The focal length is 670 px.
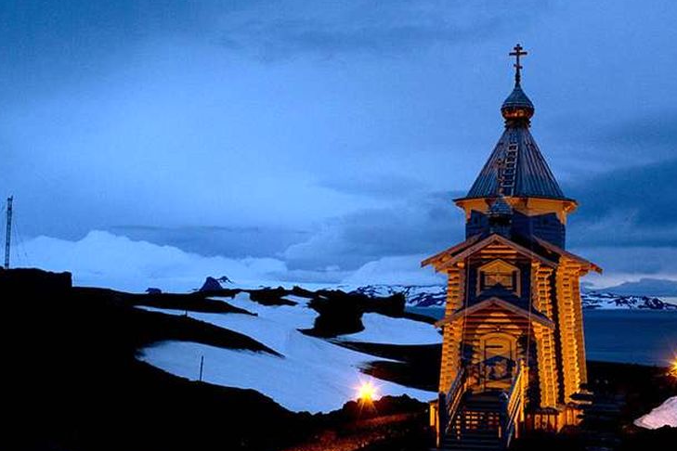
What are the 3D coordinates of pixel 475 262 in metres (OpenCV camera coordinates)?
(5.53, 1.49, 26.72)

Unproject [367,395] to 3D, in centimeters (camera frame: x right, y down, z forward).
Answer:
(146, 842, 3307)

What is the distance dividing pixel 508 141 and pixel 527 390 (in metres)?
11.6

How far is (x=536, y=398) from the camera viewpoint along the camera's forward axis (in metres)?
25.6

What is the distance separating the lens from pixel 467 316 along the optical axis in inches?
1061

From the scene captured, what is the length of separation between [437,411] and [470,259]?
6.75 meters

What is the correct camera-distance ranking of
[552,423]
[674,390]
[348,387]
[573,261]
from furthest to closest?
[348,387], [674,390], [573,261], [552,423]

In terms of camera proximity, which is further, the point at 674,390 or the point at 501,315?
the point at 674,390

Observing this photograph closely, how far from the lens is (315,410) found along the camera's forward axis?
4088 centimetres

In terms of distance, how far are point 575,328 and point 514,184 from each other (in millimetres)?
7843

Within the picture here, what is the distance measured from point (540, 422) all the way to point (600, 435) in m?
8.00

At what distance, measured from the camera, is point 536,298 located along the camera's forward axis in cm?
2588

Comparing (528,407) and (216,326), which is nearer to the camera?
(528,407)

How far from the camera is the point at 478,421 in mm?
23701

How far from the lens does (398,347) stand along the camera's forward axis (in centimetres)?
7841

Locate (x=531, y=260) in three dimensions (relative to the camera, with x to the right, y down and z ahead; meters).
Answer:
(7.62, 1.38, 25.83)

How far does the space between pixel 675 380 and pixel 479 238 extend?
2615 centimetres

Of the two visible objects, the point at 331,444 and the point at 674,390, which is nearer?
the point at 331,444

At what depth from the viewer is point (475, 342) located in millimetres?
26884

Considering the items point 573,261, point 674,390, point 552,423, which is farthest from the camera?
point 674,390

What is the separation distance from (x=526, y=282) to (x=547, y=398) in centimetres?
473

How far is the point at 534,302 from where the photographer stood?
25.7 metres

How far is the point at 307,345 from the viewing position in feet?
196
